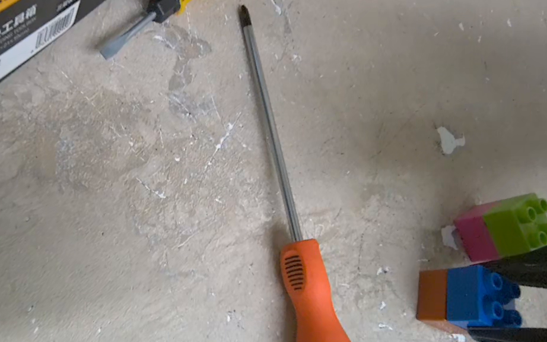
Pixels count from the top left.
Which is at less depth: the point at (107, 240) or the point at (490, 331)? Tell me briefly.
The point at (107, 240) is closest.
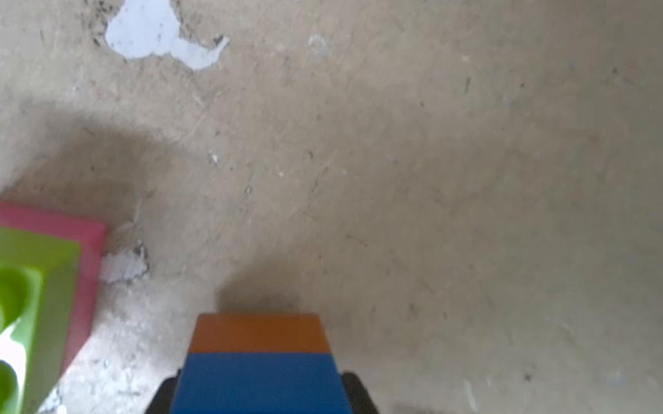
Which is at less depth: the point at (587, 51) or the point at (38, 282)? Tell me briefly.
The point at (38, 282) is closest.
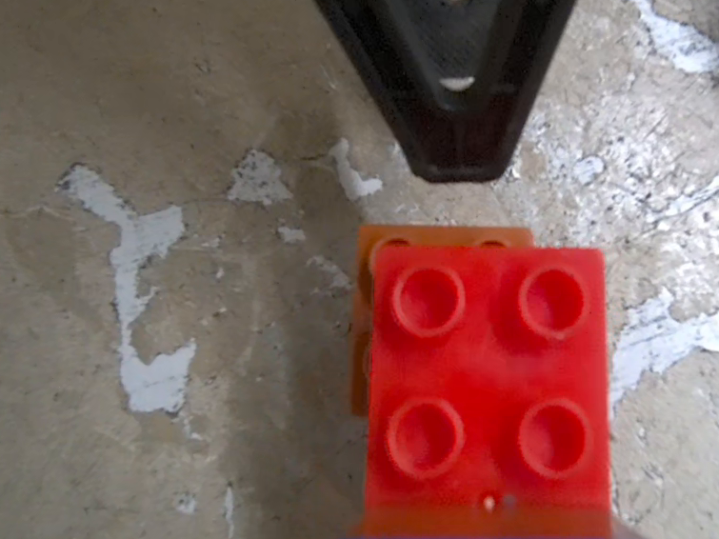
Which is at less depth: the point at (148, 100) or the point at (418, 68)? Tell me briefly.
The point at (418, 68) is closest.
